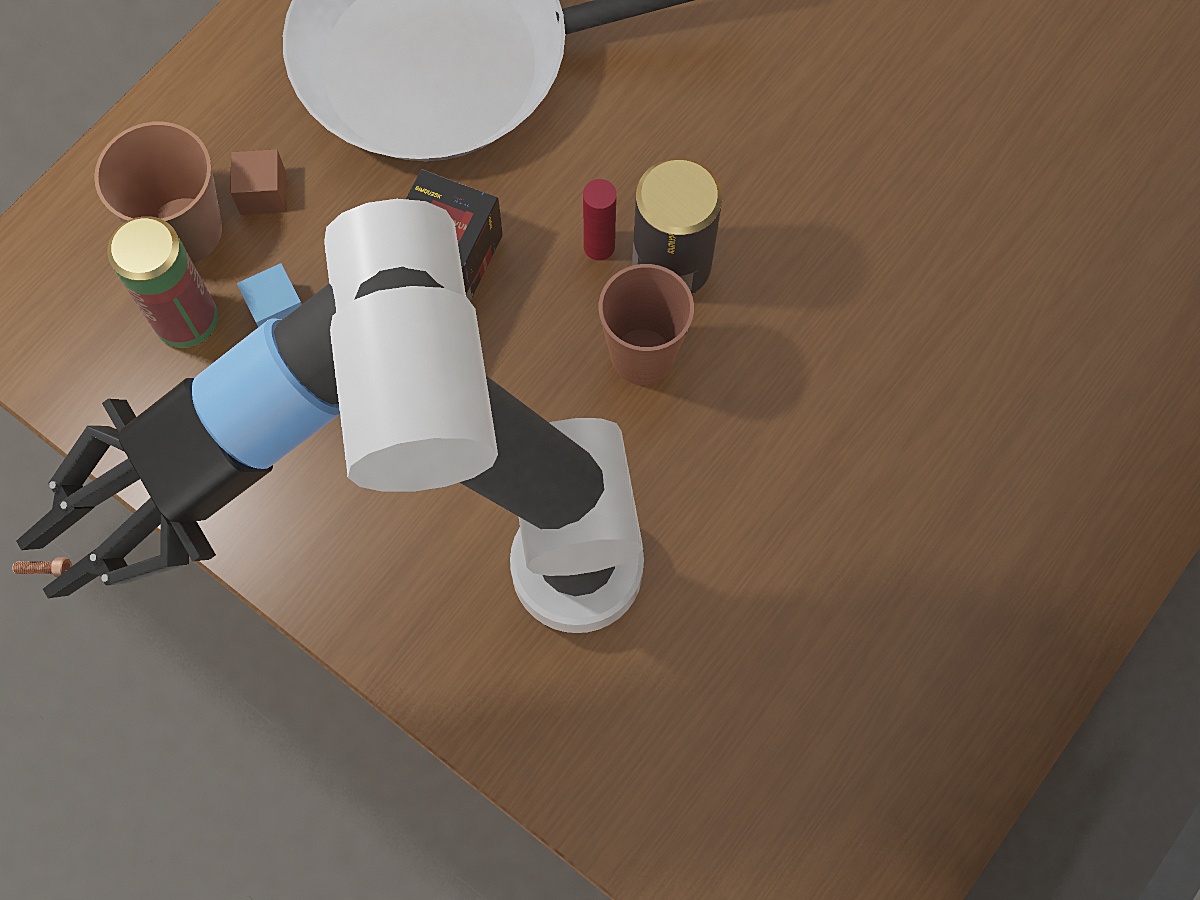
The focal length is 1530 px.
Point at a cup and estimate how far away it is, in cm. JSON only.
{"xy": [162, 182], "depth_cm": 127.1}
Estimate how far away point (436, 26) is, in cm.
135.3
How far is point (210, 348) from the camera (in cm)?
125.3
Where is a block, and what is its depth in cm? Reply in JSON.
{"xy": [258, 182], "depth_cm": 126.1}
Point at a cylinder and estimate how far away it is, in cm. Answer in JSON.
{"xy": [599, 219], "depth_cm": 121.4}
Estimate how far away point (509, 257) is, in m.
1.282
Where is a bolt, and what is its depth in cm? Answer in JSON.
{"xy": [43, 567], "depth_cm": 96.6}
